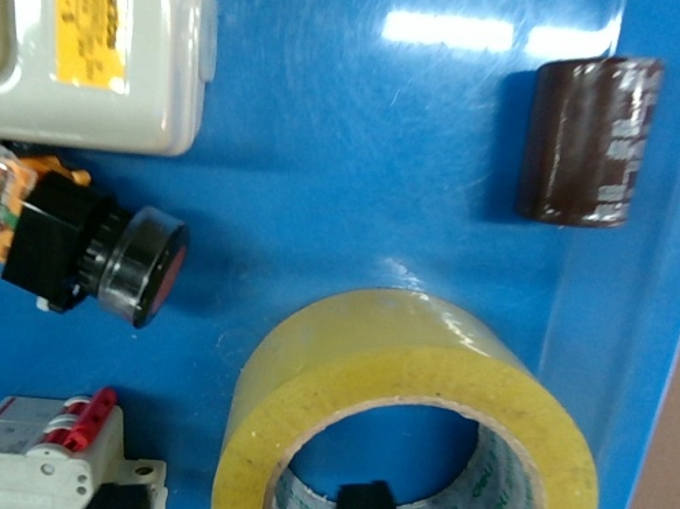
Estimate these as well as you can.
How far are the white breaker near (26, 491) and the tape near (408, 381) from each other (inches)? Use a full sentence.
The distance separating the white breaker near (26, 491) and the tape near (408, 381) is roughly 5 in.
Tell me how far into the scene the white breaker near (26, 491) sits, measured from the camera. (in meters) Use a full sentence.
Relative to the camera, the white breaker near (26, 491) sits at a depth of 0.17 m.
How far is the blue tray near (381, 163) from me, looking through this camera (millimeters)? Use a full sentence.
The z-distance from the camera to the blue tray near (381, 163) is 165 mm.
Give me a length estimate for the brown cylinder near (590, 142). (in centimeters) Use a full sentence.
The physical length of the brown cylinder near (590, 142) comes to roughly 4 cm.
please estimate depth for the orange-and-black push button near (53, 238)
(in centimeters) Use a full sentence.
Seen from the camera, the orange-and-black push button near (53, 238) lies at a depth of 15 cm.
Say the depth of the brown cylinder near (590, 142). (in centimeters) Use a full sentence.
The brown cylinder near (590, 142) has a depth from the camera of 14 cm.
